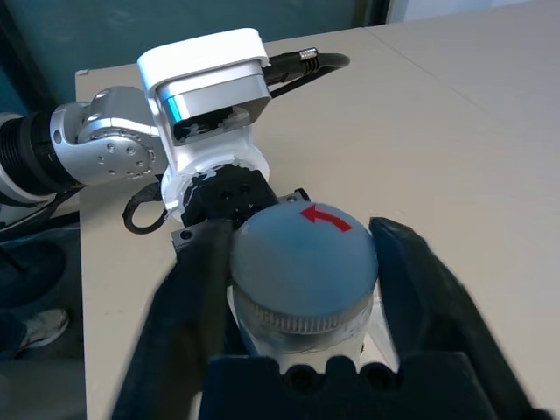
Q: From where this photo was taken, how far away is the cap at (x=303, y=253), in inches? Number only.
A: 4.5
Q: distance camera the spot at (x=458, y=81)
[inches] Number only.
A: 24.0
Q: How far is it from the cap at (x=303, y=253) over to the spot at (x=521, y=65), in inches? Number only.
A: 30.6
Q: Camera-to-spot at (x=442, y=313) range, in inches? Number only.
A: 3.0
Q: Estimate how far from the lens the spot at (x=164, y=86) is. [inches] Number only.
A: 6.2
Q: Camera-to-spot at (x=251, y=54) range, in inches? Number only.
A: 6.4
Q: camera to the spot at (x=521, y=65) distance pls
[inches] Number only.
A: 26.0
